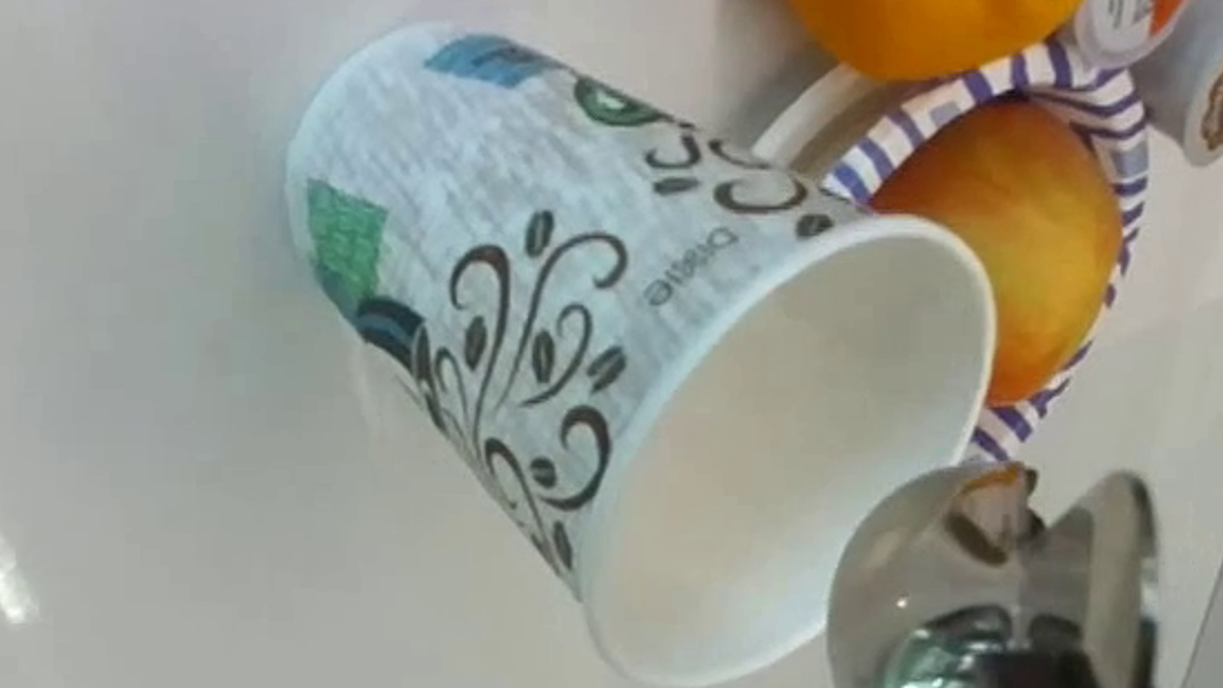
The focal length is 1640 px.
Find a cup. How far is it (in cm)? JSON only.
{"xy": [682, 341], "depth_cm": 22.6}
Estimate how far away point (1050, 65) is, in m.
0.383
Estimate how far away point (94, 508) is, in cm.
30.8
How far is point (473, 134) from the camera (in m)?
0.263
